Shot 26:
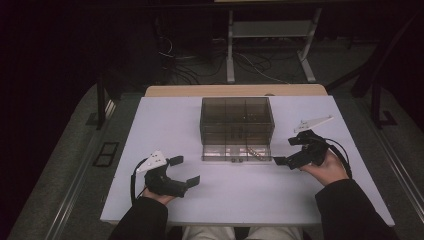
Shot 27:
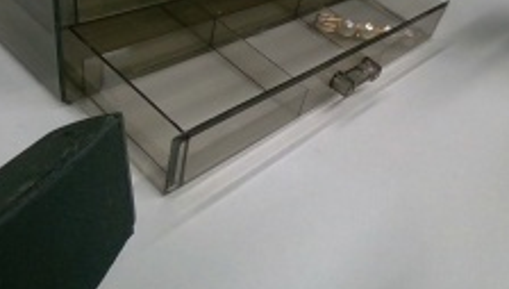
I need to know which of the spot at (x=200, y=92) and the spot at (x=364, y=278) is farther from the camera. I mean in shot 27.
The spot at (x=200, y=92)

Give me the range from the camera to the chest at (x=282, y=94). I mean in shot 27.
8.5 inches

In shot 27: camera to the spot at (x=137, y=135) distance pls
8.1 inches

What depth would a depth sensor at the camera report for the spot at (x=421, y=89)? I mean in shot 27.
11.2 inches

